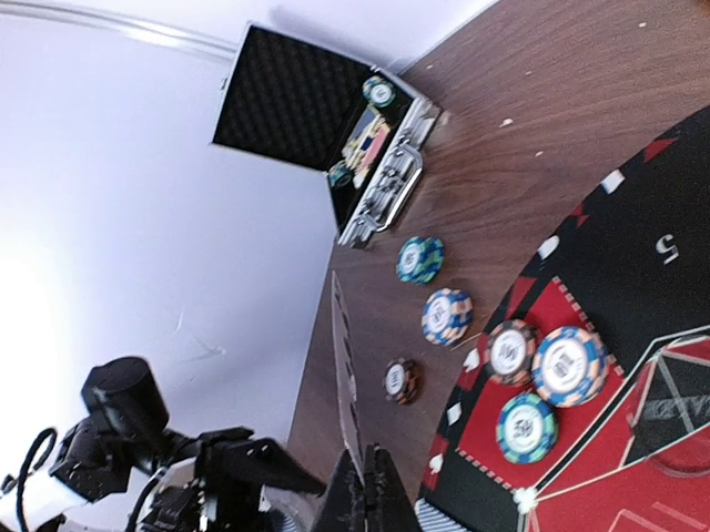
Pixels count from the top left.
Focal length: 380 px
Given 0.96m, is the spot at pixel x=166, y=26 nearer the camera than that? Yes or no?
yes

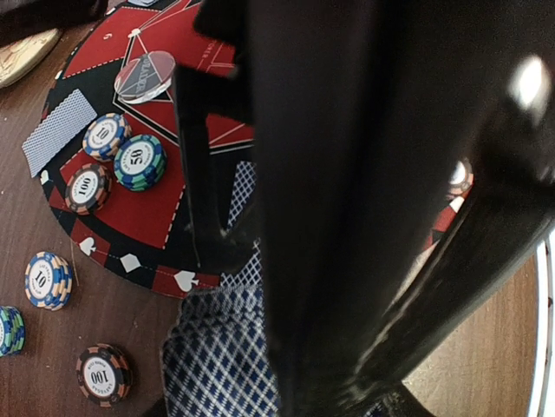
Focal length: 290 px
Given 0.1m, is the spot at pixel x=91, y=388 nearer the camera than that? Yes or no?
no

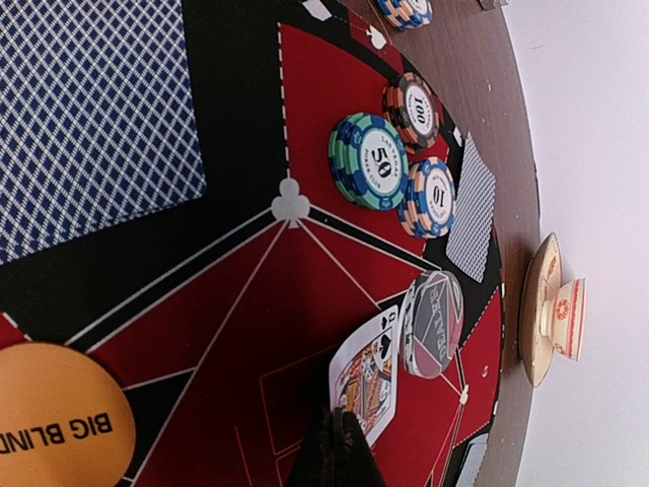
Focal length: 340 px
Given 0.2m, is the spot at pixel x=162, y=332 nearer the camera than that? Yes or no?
yes

